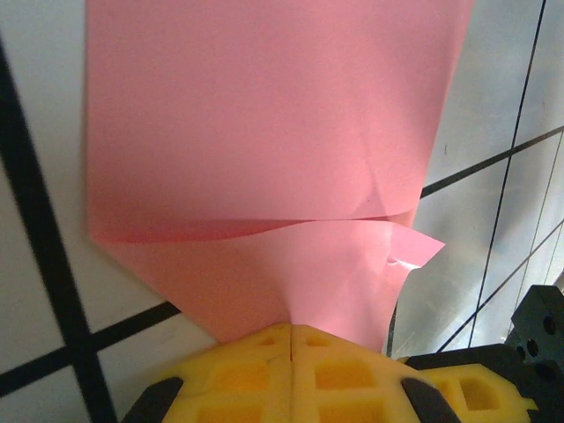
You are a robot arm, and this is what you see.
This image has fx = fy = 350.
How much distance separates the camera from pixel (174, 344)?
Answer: Pixel (174, 344) has a depth from the camera of 7.2 cm.
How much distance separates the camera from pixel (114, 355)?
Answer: Pixel (114, 355) has a depth from the camera of 6.3 cm.
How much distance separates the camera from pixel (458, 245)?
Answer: Pixel (458, 245) has a depth from the camera of 16.4 cm.
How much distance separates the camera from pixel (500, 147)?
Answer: Pixel (500, 147) has a depth from the camera of 16.6 cm.
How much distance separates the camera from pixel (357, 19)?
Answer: Pixel (357, 19) has a depth from the camera of 8.0 cm.
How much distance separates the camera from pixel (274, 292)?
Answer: Pixel (274, 292) has a depth from the camera of 8.6 cm.
